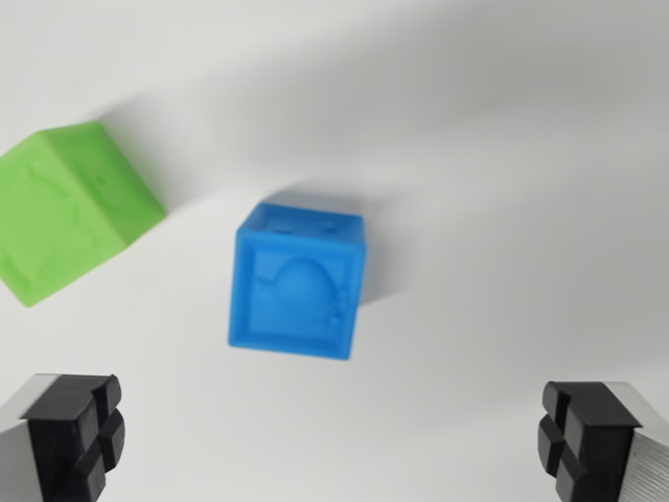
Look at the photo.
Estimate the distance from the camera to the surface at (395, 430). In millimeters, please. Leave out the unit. 303
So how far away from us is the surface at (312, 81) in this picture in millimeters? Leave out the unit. 248
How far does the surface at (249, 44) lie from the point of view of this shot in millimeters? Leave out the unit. 243
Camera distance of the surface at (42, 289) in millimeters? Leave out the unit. 225
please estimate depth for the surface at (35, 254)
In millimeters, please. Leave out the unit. 221
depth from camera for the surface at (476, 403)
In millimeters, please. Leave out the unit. 297
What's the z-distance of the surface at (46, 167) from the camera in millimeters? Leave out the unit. 210
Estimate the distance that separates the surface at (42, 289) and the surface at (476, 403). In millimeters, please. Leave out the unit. 225
